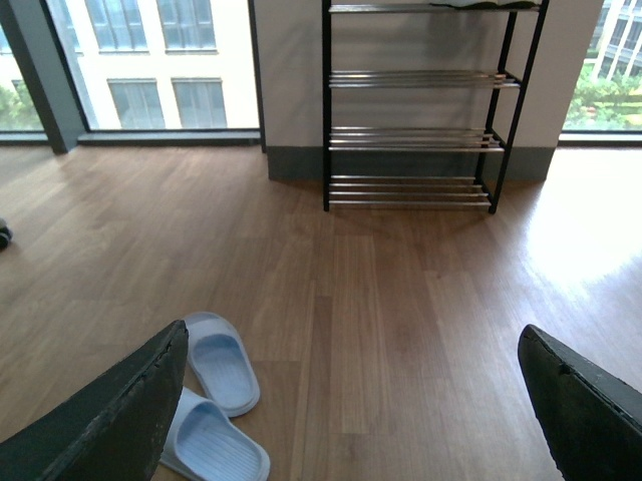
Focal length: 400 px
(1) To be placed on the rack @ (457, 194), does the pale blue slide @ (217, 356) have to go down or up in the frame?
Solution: up
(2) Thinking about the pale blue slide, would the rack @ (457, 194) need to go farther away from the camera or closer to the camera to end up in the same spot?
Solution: closer
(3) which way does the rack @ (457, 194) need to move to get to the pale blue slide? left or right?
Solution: left
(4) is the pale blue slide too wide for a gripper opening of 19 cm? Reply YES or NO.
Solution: NO
